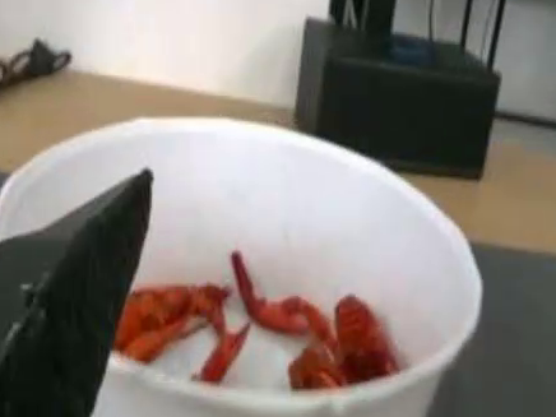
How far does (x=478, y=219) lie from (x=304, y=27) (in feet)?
0.881

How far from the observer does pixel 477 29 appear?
9.302ft

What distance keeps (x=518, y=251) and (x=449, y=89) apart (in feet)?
0.514

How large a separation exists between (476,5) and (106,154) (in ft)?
8.941

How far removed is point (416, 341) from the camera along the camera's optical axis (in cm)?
33.4

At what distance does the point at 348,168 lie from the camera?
15.57 inches

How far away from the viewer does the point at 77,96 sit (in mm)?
713

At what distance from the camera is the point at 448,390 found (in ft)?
1.290

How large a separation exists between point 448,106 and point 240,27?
0.874ft

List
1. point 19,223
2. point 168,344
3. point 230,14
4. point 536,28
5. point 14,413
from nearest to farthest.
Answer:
point 14,413
point 19,223
point 168,344
point 230,14
point 536,28

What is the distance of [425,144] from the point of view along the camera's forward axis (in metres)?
0.659

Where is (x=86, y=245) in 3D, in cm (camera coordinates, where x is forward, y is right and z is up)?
(10.5, -3.1, -0.4)

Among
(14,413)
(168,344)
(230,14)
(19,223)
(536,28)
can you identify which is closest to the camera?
(14,413)

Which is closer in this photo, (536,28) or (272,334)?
(272,334)

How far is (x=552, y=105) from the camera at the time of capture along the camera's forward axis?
2.980 m

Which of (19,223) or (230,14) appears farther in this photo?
(230,14)

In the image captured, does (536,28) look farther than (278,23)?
Yes

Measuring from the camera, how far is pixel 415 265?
13.71 inches

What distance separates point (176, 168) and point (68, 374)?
30.7 cm

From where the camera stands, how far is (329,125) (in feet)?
2.090

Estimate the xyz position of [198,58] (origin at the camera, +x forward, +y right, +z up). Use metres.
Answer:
(0.774, -0.095, 0.139)

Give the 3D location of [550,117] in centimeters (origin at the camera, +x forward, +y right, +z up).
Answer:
(299.7, 137.3, 34.4)
